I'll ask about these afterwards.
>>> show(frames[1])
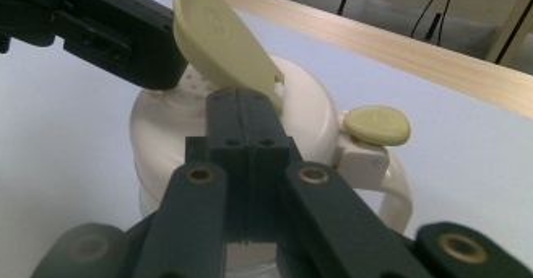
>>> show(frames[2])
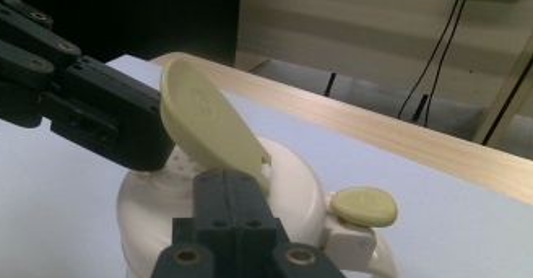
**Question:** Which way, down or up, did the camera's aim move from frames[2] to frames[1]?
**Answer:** down

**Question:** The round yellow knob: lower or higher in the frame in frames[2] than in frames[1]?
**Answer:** lower

